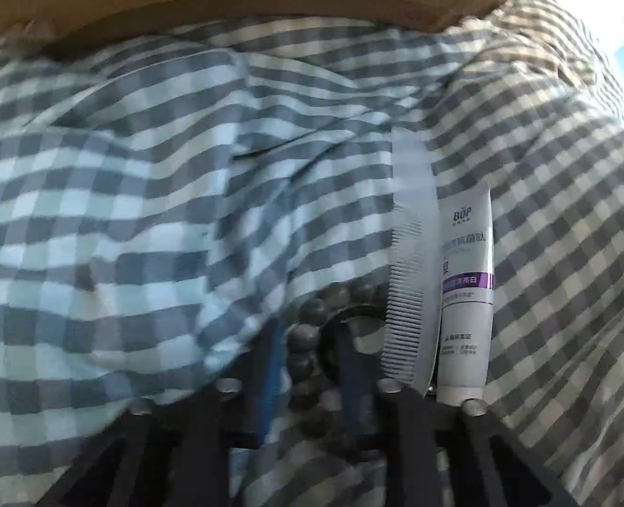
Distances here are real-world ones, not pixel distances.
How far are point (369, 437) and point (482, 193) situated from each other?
124mm

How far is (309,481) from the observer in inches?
3.00

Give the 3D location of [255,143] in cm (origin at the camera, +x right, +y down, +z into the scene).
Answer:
(-2.3, -4.5, 11.0)

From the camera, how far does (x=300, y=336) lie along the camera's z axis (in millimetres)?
102

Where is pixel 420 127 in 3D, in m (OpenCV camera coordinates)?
(0.066, -0.077, 0.155)

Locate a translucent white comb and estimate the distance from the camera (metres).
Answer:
[412, 275], 0.120 metres

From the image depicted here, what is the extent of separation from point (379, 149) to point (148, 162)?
0.108 metres

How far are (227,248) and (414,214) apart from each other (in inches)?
3.47

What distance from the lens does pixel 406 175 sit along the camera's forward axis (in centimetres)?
13.9

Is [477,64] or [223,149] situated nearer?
[223,149]

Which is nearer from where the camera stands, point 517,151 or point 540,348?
point 540,348

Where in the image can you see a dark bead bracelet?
(311, 340)

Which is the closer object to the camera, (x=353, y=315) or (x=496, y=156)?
(x=353, y=315)

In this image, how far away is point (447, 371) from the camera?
9.7 cm

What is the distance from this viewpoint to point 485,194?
12.5 centimetres

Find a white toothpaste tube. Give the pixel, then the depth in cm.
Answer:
(466,293), 10.6 cm

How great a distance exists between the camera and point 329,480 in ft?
0.256

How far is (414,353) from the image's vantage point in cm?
10.6

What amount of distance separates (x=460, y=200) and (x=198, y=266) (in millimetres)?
127

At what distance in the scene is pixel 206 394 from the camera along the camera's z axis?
72 millimetres
